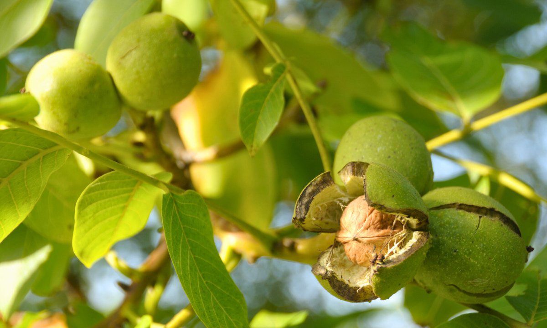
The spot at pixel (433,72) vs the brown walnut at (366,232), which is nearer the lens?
the brown walnut at (366,232)
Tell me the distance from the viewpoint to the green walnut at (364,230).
about 13.9 inches
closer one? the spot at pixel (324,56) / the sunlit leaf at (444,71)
the sunlit leaf at (444,71)
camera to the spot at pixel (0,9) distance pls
about 16.0 inches
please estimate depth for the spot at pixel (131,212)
about 15.7 inches
